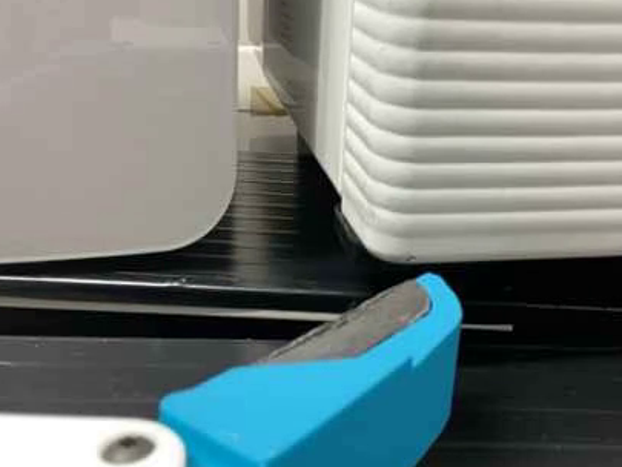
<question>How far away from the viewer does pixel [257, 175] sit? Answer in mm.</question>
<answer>about 411mm</answer>
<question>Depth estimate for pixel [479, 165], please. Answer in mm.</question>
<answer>about 233mm</answer>
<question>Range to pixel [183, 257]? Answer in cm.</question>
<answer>about 31.4cm</answer>
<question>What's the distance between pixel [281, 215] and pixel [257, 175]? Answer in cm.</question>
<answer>about 5.9cm</answer>
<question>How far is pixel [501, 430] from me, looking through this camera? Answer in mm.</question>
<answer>about 232mm</answer>
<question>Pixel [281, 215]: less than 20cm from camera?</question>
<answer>no</answer>
